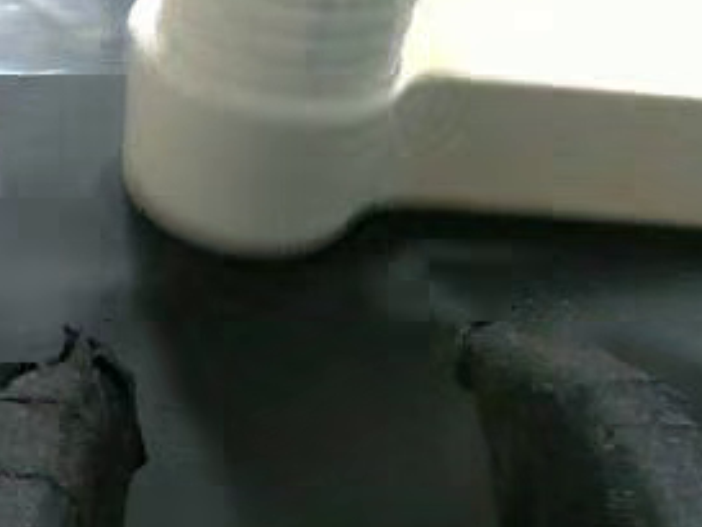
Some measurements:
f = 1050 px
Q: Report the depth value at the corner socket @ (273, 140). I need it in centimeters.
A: 19 centimeters
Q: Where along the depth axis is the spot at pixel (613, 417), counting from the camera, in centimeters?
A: 8 centimeters
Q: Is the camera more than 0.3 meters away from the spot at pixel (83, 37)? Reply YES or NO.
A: NO
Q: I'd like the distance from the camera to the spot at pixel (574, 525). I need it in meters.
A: 0.08 meters
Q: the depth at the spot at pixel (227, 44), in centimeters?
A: 18 centimeters
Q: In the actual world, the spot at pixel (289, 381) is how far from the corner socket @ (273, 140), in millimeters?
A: 43 millimeters
